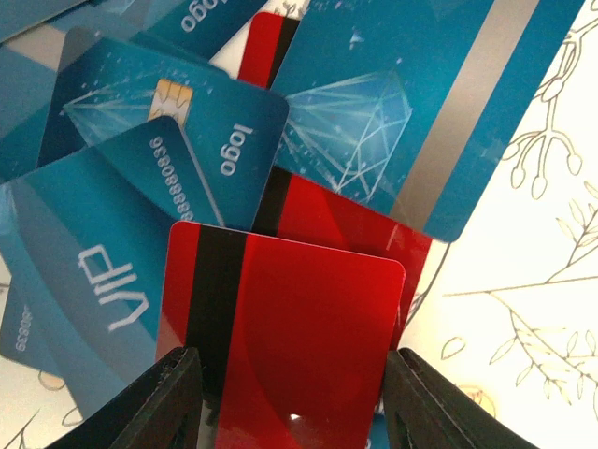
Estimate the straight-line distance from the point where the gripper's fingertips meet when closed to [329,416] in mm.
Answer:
14

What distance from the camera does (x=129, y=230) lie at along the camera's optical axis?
0.094 m

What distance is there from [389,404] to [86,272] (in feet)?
0.250

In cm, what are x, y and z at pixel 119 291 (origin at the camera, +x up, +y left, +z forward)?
(-1.6, 4.3, 9.6)

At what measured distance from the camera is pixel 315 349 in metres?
0.094

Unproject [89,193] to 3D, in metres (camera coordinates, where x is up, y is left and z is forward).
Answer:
(0.007, 0.049, 0.093)

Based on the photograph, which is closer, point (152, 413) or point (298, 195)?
point (152, 413)

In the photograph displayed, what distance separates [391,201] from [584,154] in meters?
0.045

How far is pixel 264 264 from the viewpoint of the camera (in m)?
0.091

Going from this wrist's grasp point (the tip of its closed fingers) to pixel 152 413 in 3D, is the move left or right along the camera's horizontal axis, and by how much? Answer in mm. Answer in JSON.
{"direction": "left", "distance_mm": 22}

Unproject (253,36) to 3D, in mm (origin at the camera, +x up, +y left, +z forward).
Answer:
(42, 10, 90)

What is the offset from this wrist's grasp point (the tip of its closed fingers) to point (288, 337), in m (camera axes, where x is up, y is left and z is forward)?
(0.008, 0.001, -0.002)

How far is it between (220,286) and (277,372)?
0.080ft

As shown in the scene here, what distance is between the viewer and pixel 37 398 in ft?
0.345

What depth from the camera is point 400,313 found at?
0.099m

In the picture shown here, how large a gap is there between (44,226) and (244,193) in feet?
0.160

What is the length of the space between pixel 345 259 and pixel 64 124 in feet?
0.238

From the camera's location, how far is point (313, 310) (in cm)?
9.2

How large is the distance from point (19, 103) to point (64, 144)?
0.048 feet

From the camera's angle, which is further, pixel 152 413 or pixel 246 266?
pixel 246 266

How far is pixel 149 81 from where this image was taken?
91mm

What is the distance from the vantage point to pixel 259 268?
3.59 inches

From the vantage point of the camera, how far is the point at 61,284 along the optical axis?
96 millimetres

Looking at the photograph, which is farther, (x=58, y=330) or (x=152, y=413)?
(x=58, y=330)
